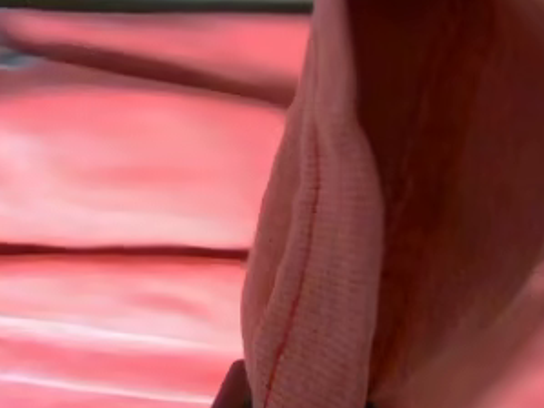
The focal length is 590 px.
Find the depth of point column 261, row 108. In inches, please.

roughly 6.9 in

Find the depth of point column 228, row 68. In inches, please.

roughly 6.8 in

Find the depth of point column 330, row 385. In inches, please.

roughly 2.9 in

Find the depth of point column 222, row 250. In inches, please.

roughly 7.5 in

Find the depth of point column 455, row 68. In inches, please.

roughly 5.7 in

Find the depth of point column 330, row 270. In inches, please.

roughly 3.1 in

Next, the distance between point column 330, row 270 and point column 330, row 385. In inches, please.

roughly 0.6 in

